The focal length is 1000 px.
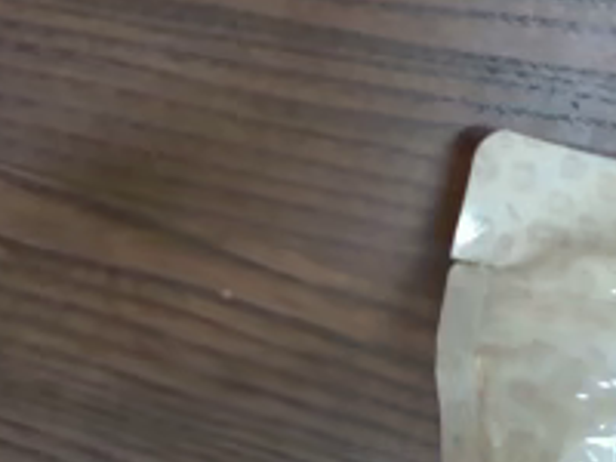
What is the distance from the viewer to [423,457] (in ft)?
0.749

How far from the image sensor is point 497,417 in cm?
19.2

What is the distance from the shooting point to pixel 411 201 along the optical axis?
22.1 centimetres

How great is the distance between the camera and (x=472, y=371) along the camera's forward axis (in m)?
0.194

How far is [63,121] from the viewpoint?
22.5cm

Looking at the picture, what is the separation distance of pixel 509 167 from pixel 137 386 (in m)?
0.096

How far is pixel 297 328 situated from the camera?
22.7cm

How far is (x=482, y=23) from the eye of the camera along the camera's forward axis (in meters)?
0.215

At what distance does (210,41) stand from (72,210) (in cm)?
4.6

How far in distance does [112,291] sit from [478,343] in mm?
83

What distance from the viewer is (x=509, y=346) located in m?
0.191

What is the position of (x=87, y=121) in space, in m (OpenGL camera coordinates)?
(-0.043, 0.022, -0.225)

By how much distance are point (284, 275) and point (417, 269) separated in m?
0.029

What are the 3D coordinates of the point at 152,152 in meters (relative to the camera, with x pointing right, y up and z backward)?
(-0.031, 0.016, -0.225)

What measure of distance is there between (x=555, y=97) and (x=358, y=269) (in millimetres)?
57

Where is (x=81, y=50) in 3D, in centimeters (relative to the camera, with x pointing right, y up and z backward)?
(-4.4, 3.6, -22.3)

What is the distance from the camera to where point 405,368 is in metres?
0.226
